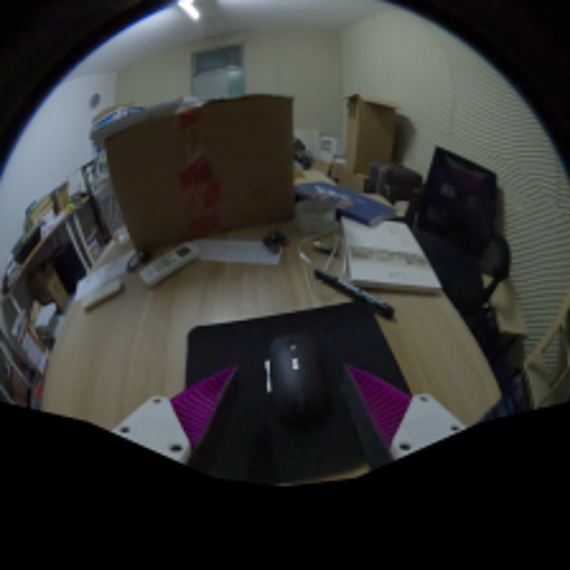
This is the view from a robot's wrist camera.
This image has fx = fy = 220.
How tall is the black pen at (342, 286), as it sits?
1.6 cm
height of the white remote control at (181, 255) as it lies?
1.9 cm
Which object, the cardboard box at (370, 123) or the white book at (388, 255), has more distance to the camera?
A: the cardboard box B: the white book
A: the cardboard box
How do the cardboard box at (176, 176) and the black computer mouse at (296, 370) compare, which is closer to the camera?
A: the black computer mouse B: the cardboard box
A: the black computer mouse
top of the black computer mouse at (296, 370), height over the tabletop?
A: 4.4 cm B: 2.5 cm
A: 4.4 cm
